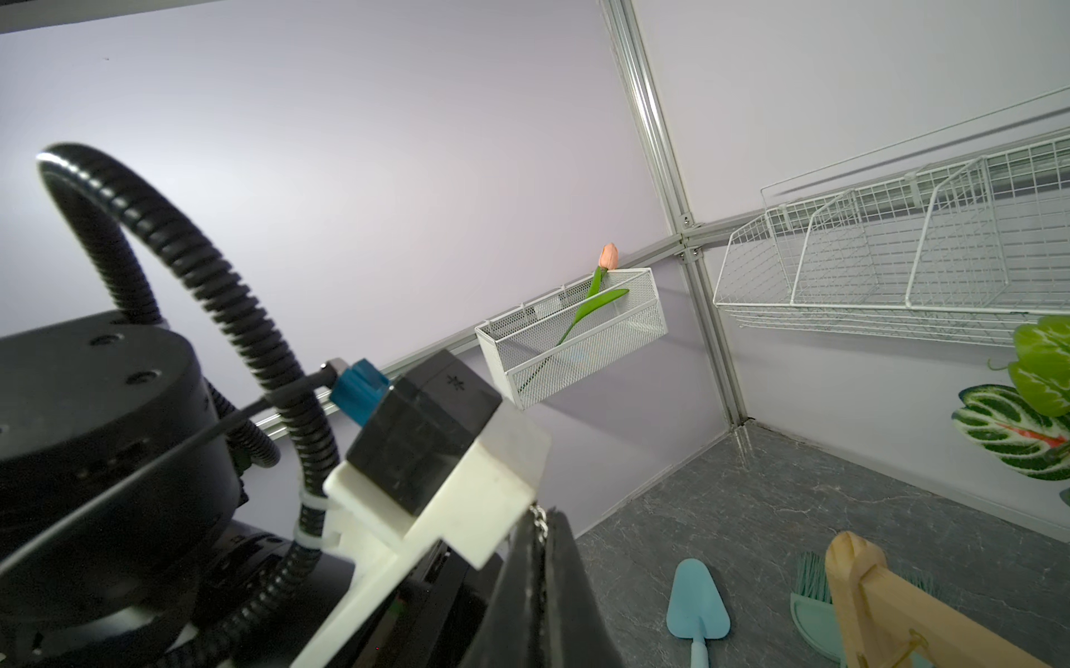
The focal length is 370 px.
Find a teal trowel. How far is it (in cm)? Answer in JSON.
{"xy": [696, 618], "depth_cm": 45.3}
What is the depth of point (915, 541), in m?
0.447
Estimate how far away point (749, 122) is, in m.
0.563
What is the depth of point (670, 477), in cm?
70.6
